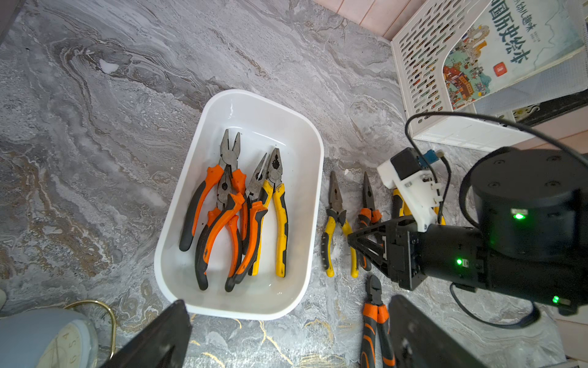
Direction to move the gripper sideways, toward the storage box at (253, 98): left.
depth from camera, the grey-blue clock at (48, 338) vs the storage box at (253, 98): closer
direction to move the grey-blue clock at (48, 338) to reach the storage box at (253, 98), left or right: right
Toward the grey-blue clock at (48, 338), the storage box at (253, 98) must move in the image in this vertical direction: down.
